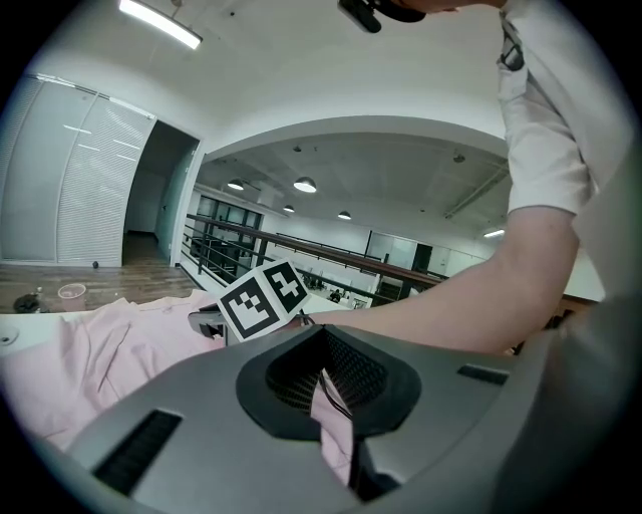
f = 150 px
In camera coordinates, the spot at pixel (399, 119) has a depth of 3ft.
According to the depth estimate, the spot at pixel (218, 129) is 6ft from the camera.
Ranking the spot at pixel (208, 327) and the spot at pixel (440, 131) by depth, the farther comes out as the spot at pixel (440, 131).
